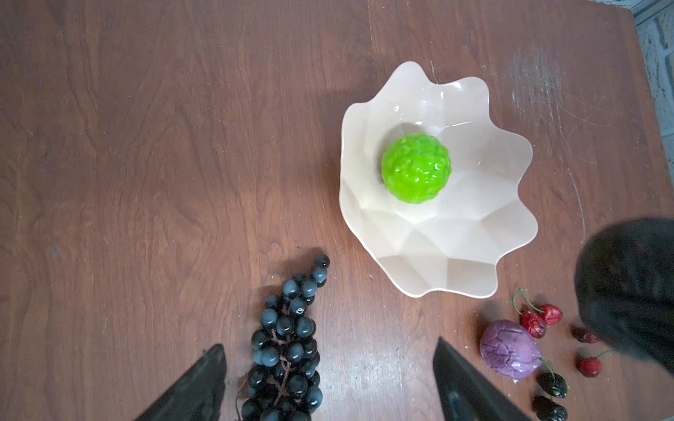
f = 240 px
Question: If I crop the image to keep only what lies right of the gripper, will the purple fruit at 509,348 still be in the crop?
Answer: yes

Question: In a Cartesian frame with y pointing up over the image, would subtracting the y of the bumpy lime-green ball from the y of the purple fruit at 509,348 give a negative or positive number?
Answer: negative

